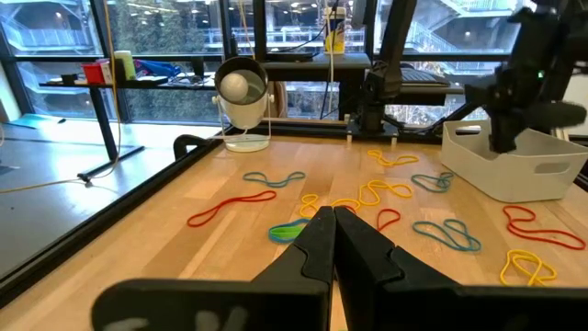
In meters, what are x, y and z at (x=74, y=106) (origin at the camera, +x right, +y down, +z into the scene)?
(-2.959, -0.834, 3.929)

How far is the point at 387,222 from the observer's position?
0.419 meters

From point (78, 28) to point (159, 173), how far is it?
4.159 metres

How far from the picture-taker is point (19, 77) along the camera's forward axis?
3.948m

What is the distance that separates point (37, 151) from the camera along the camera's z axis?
3294 mm

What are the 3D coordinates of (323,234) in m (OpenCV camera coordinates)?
(0.007, 0.018, 0.080)

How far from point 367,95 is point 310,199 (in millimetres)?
349

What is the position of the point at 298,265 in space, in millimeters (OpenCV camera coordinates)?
(0, 21, 63)

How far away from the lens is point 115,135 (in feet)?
10.433

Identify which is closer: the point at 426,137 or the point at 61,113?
the point at 426,137

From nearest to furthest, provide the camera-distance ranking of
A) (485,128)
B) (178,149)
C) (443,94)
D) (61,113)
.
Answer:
(485,128), (178,149), (443,94), (61,113)

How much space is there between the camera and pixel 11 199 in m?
2.291

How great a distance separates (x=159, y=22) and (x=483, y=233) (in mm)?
3718

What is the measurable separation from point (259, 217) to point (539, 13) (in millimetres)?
493

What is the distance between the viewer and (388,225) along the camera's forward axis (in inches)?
16.12

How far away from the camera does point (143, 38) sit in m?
3.323

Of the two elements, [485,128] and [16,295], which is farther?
[485,128]

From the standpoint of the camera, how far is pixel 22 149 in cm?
335.7

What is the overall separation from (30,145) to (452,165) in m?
4.487

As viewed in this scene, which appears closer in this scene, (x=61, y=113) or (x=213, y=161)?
(x=213, y=161)

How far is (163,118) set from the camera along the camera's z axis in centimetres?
361.9

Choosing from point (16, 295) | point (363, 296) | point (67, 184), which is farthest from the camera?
point (67, 184)

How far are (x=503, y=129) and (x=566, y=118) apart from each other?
7.6 cm
